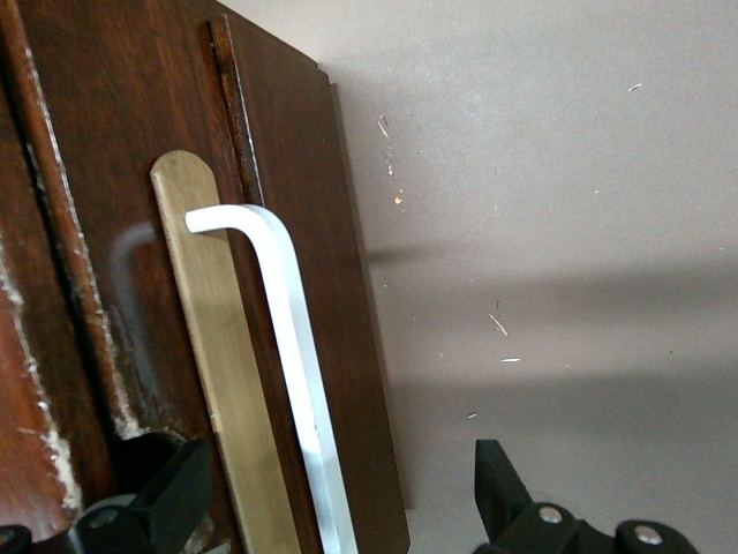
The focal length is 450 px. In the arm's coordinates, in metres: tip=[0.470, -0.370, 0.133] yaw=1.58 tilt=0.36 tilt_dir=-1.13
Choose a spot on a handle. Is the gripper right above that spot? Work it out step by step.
Handle: at (338, 491)
Where the gripper would land: (344, 451)
Offset right in the image ≈ -0.001 m
Offset up in the image ≈ -0.012 m
Image right, in the arm's axes = (cos(yaw), sin(yaw)) = (cos(1.58), sin(1.58)) = (-0.009, 1.000)
Image up, in the arm's axes = (-sin(yaw), cos(yaw)) = (-1.000, -0.009)
Move = offset right * image right + offset up * image up = -0.001 * (-0.009, 1.000) + (-0.012) * (-1.000, -0.009) = (0.012, -0.001) m
Goal = tip + move = (0.470, -0.370) + (0.012, -0.001) = (0.482, -0.371) m
Distance to move = sqrt(0.012^2 + (-0.001)^2) = 0.012 m
Lined up (within 0.02 m)? 0.012 < 0.02, so yes
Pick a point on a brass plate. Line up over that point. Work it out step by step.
Brass plate: at (218, 346)
Where the gripper would land: (344, 451)
Offset right in the image ≈ -0.043 m
Offset up in the image ≈ 0.041 m
Image right, in the arm's axes = (cos(yaw), sin(yaw)) = (cos(1.58), sin(1.58)) = (-0.009, 1.000)
Image up, in the arm's axes = (-sin(yaw), cos(yaw)) = (-1.000, -0.009)
Move = offset right * image right + offset up * image up = -0.043 * (-0.009, 1.000) + 0.041 * (-1.000, -0.009) = (-0.041, -0.043) m
Goal = tip + move = (0.470, -0.370) + (-0.041, -0.043) = (0.429, -0.413) m
Distance to move = sqrt((-0.041)^2 + (-0.043)^2) = 0.059 m
Already lined up (within 0.02 m)? 0.059 >= 0.02, so no
